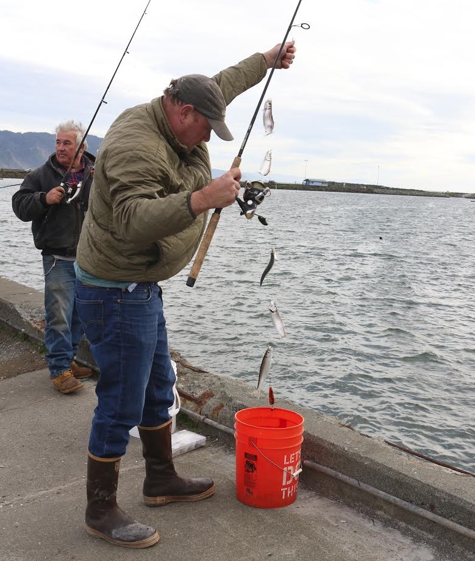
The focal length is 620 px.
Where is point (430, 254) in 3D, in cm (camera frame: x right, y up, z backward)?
(915, 121, -2917)

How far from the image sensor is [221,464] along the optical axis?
3.96 meters

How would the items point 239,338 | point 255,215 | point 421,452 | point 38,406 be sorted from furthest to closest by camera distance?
point 239,338
point 421,452
point 38,406
point 255,215

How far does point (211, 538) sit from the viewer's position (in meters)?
3.11

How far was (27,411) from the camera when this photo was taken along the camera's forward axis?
481 centimetres

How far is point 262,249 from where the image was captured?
27.4m

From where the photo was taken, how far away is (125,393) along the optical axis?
2.98m

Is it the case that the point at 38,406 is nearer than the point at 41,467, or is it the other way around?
the point at 41,467

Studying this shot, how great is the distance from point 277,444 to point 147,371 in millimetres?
884

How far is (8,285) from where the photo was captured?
7824 millimetres

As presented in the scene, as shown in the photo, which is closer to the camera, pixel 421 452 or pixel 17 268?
pixel 421 452

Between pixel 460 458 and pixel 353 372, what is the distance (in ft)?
9.71

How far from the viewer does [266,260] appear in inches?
907

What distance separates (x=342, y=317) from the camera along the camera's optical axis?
1398 centimetres

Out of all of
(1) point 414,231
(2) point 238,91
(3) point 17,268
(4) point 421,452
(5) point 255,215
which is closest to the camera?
(5) point 255,215

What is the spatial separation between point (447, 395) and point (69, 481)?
7.21 metres

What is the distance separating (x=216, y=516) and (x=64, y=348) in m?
2.42

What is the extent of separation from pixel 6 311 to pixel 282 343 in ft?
19.4

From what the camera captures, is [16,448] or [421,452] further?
[421,452]

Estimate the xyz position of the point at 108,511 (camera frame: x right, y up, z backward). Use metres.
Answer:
(-0.65, -1.16, -3.09)

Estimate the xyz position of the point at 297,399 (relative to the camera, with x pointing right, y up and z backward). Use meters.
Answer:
(0.86, -1.71, -8.88)

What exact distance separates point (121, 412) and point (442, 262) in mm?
24920

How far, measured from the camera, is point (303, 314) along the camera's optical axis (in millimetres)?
14117
